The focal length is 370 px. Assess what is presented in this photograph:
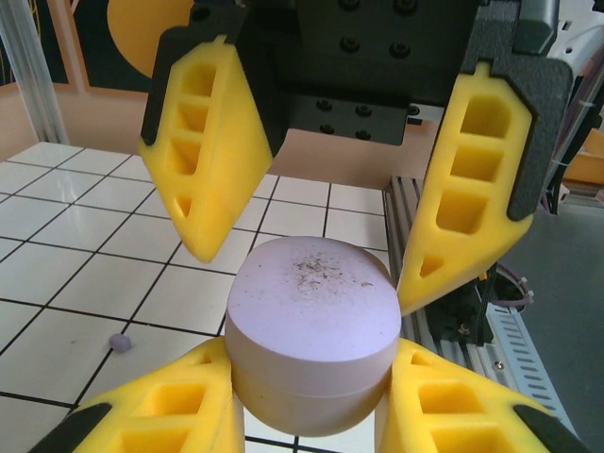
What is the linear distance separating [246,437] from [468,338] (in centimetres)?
26.8

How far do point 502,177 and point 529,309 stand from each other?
48.5 cm

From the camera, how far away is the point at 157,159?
11.1 centimetres

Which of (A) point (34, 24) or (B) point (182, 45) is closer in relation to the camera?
(B) point (182, 45)

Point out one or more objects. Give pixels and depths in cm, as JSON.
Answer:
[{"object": "tiny pale purple earbud nub", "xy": [119, 343], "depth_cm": 37.5}]

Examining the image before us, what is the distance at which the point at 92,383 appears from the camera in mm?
348

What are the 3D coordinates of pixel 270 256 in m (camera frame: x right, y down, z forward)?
(-0.007, 0.007, 0.094)

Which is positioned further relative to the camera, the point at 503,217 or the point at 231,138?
the point at 231,138

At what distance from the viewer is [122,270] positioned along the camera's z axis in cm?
47.4

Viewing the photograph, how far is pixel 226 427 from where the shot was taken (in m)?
0.063

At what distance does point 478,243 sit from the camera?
0.090 metres

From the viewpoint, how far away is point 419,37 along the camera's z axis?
0.111 m

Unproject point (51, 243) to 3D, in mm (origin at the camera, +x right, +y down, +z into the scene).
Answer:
(-338, 21, 502)

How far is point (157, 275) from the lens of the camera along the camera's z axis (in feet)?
1.553

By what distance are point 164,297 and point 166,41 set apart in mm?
378

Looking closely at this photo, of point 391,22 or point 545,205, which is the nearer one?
point 391,22

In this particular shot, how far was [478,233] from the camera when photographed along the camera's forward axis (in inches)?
3.56

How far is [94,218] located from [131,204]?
2.37 inches
